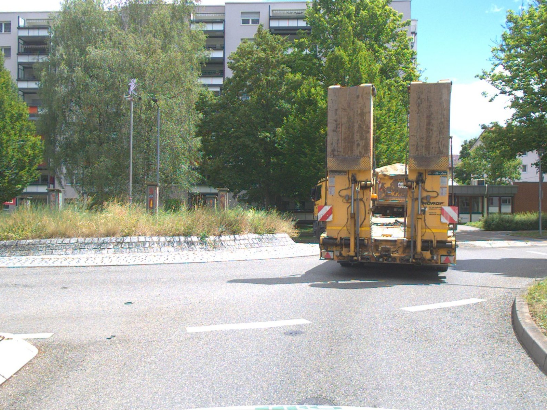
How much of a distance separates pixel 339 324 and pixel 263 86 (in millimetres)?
37105

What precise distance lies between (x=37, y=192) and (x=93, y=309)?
58.6 metres

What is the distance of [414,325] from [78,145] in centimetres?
3741

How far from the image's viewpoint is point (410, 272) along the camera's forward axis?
11.2 m

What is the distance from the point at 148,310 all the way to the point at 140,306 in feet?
0.82

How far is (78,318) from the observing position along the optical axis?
6.85m

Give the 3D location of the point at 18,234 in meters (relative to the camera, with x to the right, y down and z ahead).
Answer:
(-6.79, 0.75, 14.68)

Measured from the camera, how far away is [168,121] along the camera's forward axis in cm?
3938

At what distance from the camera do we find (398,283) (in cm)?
974

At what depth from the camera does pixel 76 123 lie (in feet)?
124

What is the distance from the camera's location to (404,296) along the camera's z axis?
8322mm

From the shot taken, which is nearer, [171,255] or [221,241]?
[171,255]

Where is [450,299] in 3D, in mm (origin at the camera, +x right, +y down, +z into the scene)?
(2584, 1318, 8078)

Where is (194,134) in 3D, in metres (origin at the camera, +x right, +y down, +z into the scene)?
(-6.03, -5.15, 42.05)

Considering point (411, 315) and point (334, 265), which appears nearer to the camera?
point (411, 315)

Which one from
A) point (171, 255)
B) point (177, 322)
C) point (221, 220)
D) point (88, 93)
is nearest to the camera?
point (177, 322)

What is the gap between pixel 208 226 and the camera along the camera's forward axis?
610 inches

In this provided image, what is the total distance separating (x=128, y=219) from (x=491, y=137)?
92.4 feet

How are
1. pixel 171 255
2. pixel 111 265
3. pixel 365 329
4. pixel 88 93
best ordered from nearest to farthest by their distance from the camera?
pixel 365 329 → pixel 111 265 → pixel 171 255 → pixel 88 93

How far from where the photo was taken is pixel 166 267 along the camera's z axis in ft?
38.3

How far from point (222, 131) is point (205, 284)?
2643 cm

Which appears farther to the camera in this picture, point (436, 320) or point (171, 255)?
point (171, 255)

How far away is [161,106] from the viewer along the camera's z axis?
121ft
